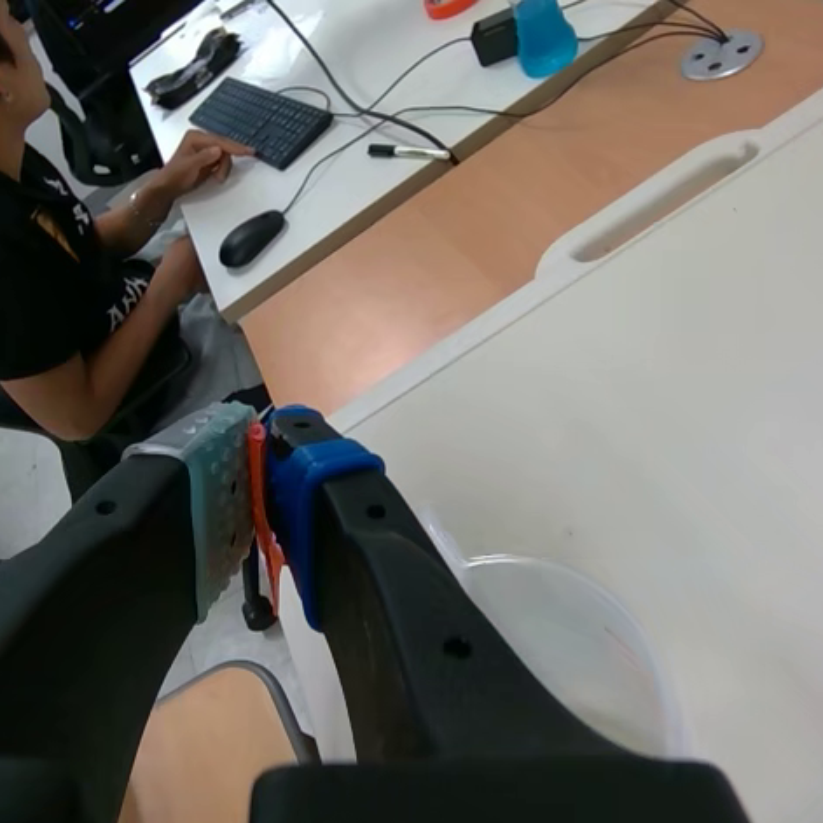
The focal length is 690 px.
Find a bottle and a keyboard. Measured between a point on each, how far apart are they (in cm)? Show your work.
Bottle: pixel (549, 42), depth ≈ 80.8 cm
Keyboard: pixel (250, 114), depth ≈ 114.5 cm
Offset in the image plane ≈ 39.9 cm
Depth offset = 114.5 − 80.8 = 33.7 cm
Distance = √(offset in the image plane² + depth offset²) = √(39.9² + 33.7²) = 52.2 cm
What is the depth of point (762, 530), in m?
0.248
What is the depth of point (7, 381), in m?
0.926
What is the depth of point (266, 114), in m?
1.117
